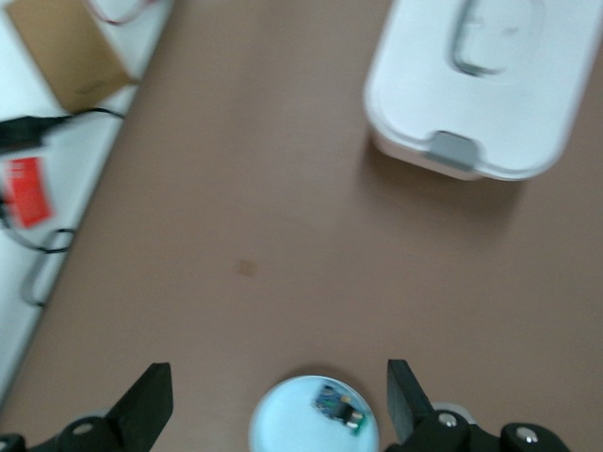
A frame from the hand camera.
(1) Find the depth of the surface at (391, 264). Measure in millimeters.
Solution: 570 mm
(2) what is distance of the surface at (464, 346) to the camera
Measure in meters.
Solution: 0.555 m
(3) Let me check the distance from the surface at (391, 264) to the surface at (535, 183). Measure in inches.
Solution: 10.3 in
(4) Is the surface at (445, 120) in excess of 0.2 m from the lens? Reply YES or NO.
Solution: YES
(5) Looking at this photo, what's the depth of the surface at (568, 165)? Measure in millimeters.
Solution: 568 mm
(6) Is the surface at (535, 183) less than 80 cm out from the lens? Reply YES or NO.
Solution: YES
